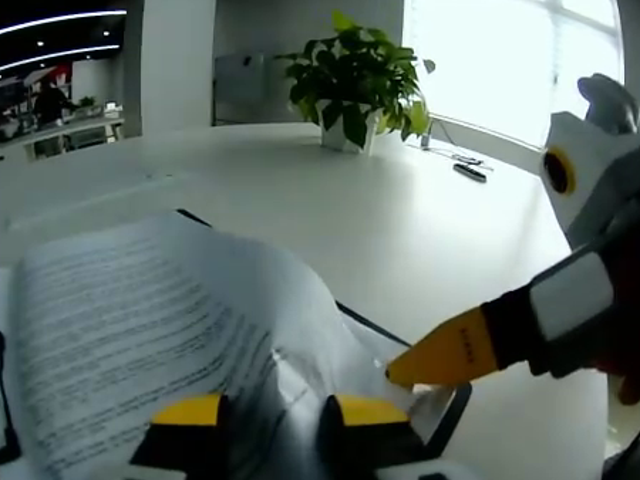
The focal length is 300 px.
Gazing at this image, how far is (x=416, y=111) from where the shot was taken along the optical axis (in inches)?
27.95

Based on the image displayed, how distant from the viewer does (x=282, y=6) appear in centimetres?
249.4

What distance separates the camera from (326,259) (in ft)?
0.82

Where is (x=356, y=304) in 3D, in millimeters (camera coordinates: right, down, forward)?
(25, 44, 202)

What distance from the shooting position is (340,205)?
0.37 m

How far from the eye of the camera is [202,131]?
0.90 metres

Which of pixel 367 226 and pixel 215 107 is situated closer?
pixel 367 226

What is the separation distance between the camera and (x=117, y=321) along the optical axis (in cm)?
13.5

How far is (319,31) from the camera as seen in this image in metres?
2.38

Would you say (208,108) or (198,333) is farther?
(208,108)

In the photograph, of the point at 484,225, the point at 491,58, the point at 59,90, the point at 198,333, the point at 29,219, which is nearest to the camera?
the point at 198,333

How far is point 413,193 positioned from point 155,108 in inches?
102.17

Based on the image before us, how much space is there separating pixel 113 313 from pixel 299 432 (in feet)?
0.42

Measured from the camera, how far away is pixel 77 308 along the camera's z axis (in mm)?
133

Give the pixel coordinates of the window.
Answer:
(504, 31)

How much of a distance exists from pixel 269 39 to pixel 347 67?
2.83 metres

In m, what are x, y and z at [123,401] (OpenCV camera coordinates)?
(-0.083, 0.070, 0.094)

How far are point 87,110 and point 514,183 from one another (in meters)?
5.03
